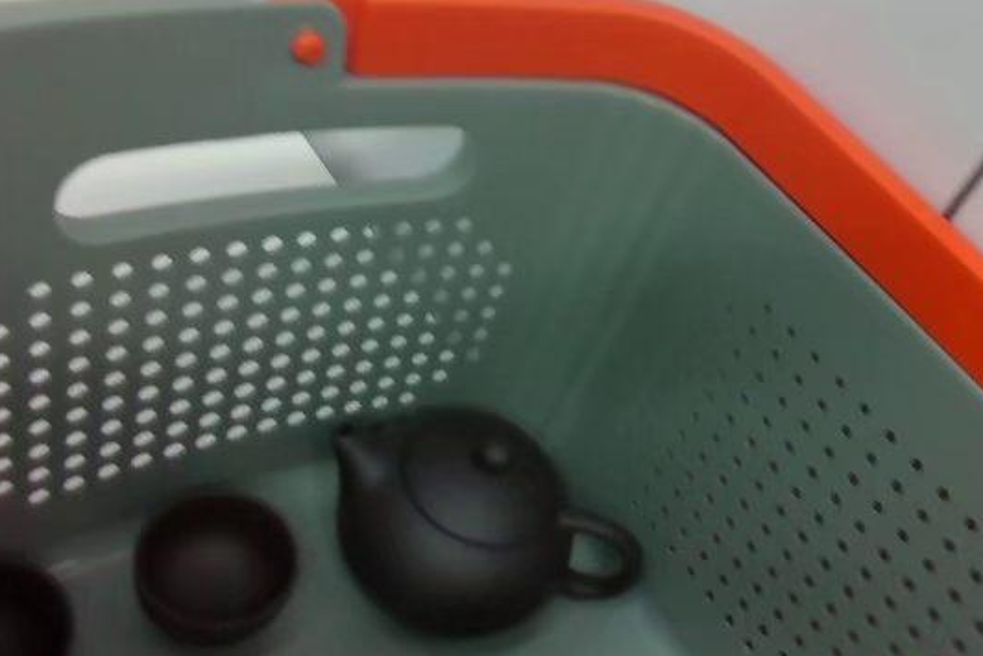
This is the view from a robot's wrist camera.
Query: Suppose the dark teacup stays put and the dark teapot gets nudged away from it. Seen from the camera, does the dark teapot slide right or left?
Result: Right.
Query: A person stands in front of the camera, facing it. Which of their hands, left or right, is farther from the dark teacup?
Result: Left.
